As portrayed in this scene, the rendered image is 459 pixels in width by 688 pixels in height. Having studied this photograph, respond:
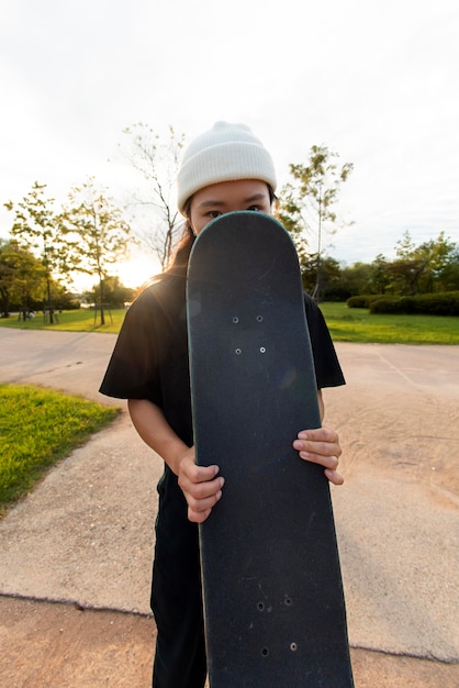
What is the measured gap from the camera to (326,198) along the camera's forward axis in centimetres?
1894

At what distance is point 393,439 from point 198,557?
293 centimetres

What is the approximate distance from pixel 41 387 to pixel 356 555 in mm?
5146

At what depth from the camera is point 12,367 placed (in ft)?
23.7

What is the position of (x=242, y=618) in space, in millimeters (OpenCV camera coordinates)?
(35, 770, 1025)

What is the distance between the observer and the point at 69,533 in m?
2.25

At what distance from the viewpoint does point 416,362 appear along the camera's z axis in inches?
271

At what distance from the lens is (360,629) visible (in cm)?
161

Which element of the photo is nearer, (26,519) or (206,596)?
(206,596)

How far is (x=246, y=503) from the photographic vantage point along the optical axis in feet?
3.42

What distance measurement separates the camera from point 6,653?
153cm

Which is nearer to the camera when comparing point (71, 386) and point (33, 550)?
point (33, 550)

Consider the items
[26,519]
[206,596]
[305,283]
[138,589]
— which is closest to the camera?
[206,596]

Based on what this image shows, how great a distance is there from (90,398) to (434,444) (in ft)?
13.6

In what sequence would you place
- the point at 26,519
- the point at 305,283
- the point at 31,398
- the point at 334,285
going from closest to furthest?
the point at 26,519 → the point at 31,398 → the point at 305,283 → the point at 334,285

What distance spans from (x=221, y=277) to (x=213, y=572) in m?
0.86

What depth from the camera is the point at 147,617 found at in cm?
169

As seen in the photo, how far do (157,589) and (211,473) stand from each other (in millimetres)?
563

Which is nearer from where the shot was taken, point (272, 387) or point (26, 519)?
point (272, 387)

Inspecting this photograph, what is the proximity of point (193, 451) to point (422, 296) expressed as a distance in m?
24.8

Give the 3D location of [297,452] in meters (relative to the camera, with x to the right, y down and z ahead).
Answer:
(0.20, 0.31, 1.06)

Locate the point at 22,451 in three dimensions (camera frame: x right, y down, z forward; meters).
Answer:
(-1.82, 0.94, 3.20)

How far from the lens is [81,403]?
459cm
